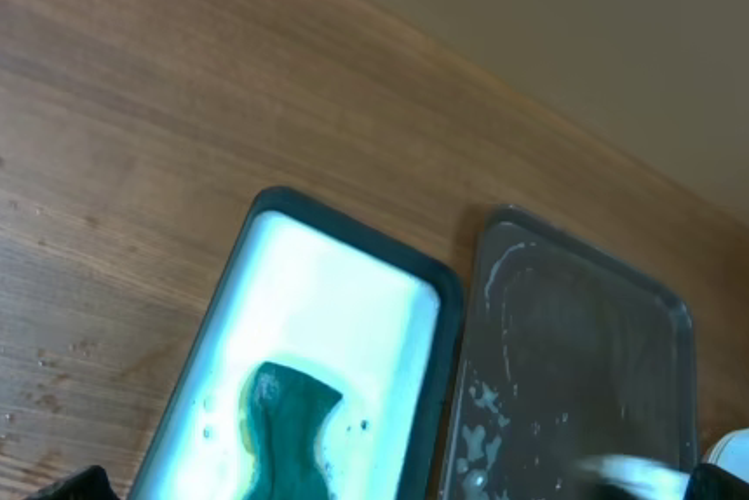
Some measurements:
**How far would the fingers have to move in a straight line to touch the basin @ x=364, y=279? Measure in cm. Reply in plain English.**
roughly 37.5 cm

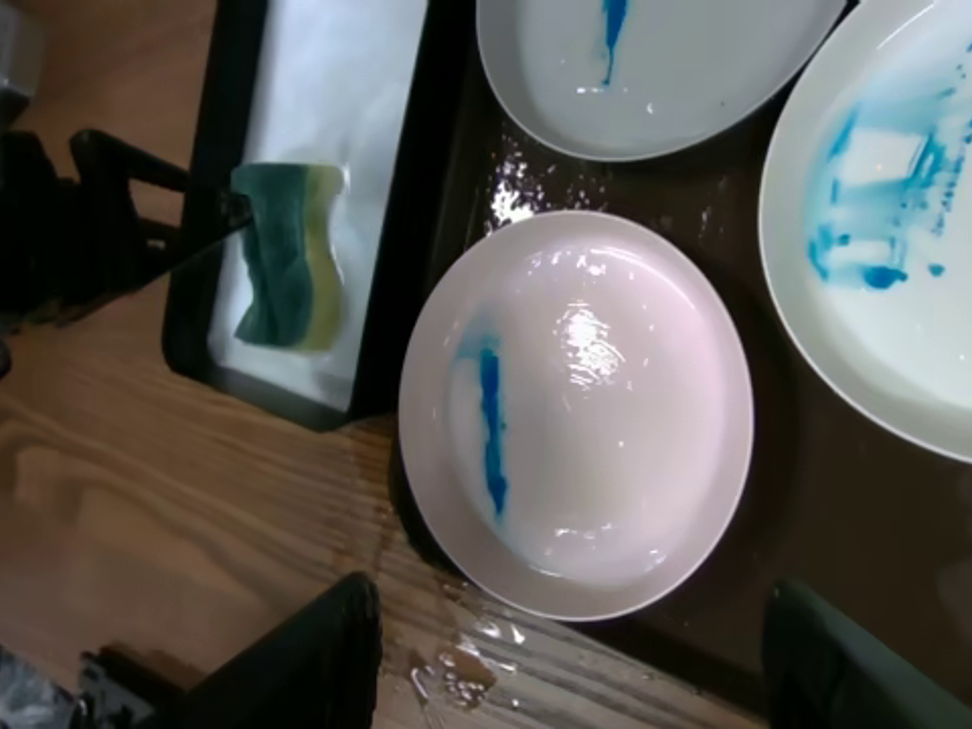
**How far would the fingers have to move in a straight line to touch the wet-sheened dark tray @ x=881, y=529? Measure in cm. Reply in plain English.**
roughly 19.7 cm

